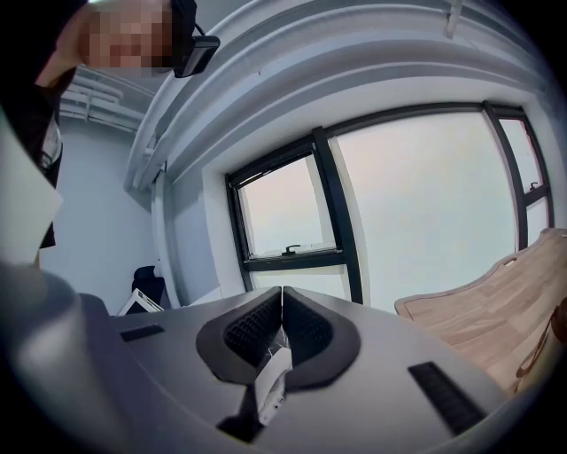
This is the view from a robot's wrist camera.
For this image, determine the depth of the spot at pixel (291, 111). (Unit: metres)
Around 0.622 metres.
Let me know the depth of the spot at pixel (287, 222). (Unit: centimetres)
Around 105.3 centimetres.
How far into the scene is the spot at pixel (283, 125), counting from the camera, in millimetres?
Around 732 millimetres.
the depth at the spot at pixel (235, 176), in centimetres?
Around 119.8 centimetres.
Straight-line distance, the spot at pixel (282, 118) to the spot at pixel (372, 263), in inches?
Around 42.7 inches.
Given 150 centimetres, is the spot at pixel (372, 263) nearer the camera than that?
Yes.
